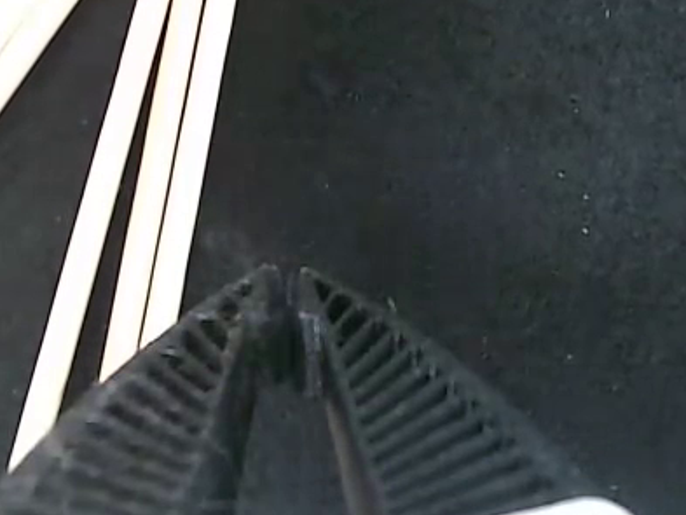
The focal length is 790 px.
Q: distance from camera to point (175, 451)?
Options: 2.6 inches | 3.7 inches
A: 3.7 inches
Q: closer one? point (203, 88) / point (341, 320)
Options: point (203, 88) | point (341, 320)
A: point (341, 320)
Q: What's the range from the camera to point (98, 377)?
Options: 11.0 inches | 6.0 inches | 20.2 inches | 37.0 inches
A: 6.0 inches
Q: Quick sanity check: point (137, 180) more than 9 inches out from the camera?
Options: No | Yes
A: No
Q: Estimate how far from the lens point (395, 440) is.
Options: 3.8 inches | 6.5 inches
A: 3.8 inches
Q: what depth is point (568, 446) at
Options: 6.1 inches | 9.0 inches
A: 6.1 inches
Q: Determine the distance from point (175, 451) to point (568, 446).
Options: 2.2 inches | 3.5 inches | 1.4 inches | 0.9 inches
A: 3.5 inches
